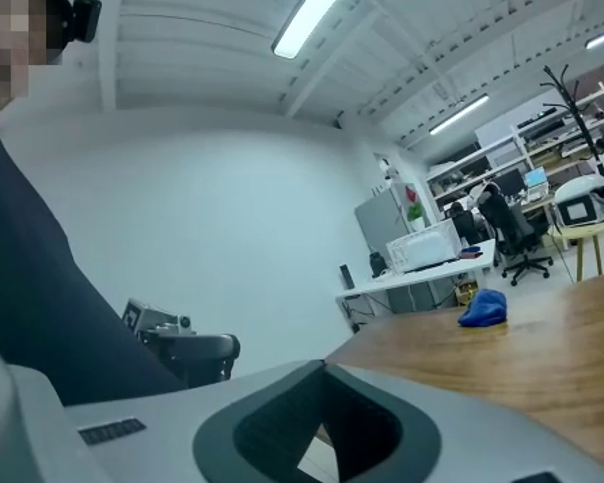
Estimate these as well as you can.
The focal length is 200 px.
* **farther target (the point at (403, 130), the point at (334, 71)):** the point at (403, 130)
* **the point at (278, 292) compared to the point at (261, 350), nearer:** the point at (261, 350)
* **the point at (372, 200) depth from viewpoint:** 6.6 ft
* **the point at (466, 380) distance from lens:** 0.9 ft
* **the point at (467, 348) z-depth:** 1.2 ft
